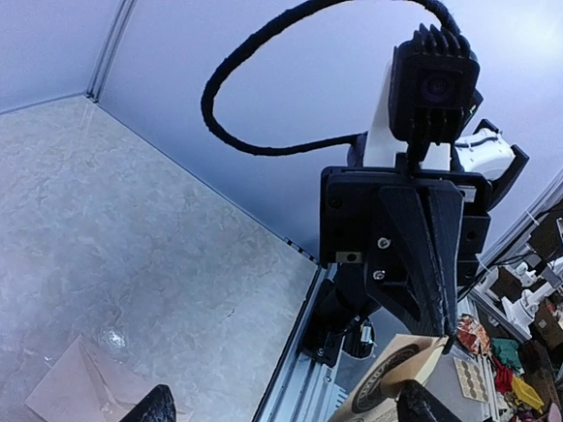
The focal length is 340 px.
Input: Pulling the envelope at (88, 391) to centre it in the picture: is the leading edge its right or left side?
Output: right
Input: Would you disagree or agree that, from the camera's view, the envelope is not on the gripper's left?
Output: disagree
